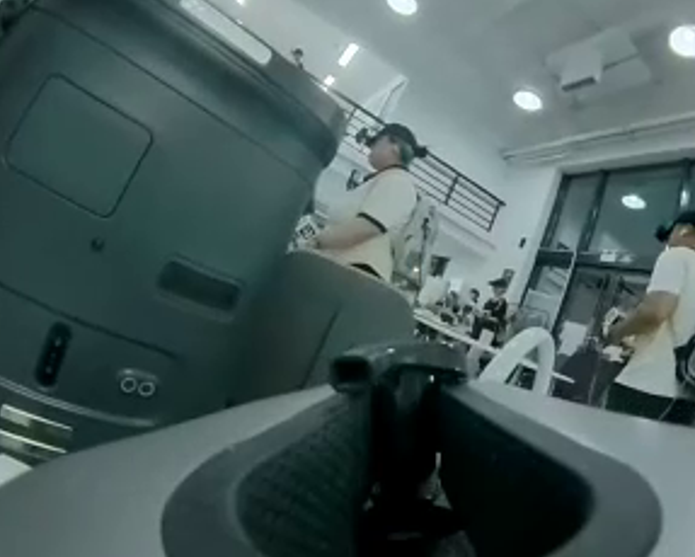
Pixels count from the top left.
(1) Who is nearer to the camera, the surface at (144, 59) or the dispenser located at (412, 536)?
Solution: Pretty sure it's the dispenser located at (412, 536).
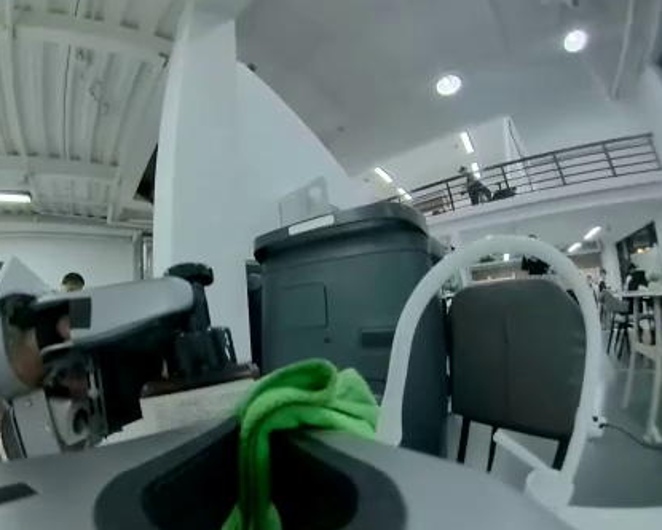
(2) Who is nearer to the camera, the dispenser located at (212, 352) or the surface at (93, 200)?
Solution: Pretty sure it's the dispenser located at (212, 352).
